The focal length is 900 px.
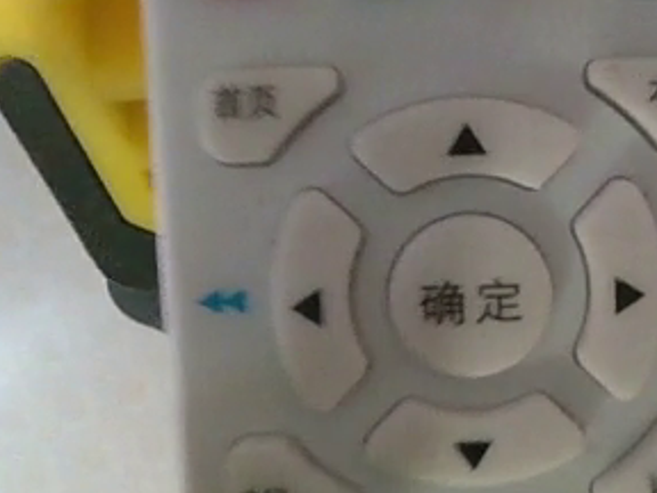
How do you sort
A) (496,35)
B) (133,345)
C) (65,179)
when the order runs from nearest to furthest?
1. (496,35)
2. (65,179)
3. (133,345)

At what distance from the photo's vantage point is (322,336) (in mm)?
72

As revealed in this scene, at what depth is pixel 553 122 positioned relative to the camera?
2.64 inches

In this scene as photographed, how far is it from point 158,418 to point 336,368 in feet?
2.41

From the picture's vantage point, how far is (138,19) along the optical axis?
88 mm

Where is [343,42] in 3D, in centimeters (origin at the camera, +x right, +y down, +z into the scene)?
(0.1, -1.6, 6.9)

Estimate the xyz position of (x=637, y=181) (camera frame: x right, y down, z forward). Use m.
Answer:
(0.024, -0.005, 0.068)

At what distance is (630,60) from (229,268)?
1.39 inches

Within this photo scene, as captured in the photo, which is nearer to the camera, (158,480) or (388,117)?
(388,117)

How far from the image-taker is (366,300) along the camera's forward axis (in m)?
0.07

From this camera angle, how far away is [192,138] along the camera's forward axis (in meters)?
0.07

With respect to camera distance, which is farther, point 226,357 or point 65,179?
point 65,179

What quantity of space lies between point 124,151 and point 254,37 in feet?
0.11

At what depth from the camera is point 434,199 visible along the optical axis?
70 millimetres

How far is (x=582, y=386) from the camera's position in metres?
0.07

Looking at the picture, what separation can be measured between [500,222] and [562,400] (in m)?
0.02

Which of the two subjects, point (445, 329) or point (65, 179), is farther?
point (65, 179)

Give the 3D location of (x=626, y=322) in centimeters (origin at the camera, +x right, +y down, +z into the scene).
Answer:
(2.3, 0.6, 6.8)

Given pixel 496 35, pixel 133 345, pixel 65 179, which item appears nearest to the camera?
pixel 496 35

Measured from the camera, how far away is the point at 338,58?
0.07 meters

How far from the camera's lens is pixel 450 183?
0.227 feet
